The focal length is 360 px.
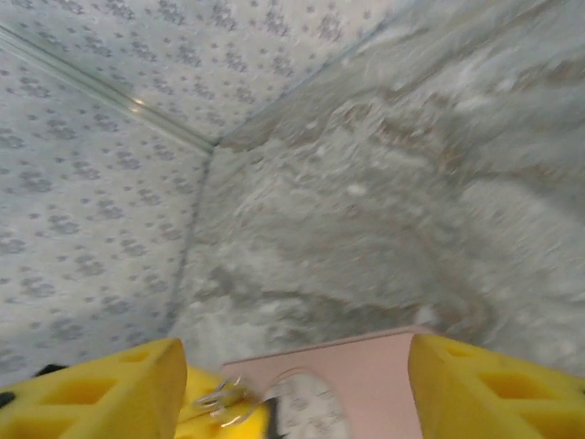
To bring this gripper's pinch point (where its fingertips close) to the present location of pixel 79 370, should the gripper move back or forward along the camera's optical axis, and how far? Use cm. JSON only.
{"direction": "back", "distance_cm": 2.0}

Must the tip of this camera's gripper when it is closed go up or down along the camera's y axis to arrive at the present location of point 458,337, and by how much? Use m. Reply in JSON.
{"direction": "down", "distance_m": 0.061}

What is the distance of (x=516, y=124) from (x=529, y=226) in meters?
0.099

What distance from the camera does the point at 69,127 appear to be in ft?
2.263

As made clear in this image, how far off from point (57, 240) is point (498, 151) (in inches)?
27.23

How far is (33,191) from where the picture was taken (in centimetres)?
62.5

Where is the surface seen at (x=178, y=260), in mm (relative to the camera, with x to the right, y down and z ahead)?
(-252, 88, 781)

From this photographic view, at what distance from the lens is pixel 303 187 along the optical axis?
1.728 ft

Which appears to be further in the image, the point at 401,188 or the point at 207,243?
the point at 207,243

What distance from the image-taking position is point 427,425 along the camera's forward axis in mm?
85

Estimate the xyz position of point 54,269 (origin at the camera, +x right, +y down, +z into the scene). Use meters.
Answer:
(-0.419, 0.087, 0.620)

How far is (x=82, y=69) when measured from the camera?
2.325 feet

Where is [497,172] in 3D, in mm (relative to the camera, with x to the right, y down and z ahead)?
(182, -42, 316)

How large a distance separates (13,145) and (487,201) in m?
0.740

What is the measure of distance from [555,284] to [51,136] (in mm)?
790

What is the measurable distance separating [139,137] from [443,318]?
72.1cm

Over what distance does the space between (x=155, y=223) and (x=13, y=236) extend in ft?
0.808

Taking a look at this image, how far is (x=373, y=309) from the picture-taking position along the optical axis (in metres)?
0.361

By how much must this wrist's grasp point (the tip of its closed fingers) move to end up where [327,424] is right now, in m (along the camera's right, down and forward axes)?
(0.023, 0.110, 0.159)

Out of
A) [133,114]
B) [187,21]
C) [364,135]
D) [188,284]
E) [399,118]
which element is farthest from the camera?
[133,114]

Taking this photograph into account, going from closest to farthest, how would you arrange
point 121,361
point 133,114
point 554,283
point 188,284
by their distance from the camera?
point 121,361, point 554,283, point 188,284, point 133,114

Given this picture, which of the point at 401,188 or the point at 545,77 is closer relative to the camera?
the point at 545,77

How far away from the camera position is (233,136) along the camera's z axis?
2.580ft

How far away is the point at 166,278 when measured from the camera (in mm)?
753

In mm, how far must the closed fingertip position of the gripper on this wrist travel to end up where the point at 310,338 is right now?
332

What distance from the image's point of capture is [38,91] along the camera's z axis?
2.184 feet

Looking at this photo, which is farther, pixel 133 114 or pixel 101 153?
pixel 133 114
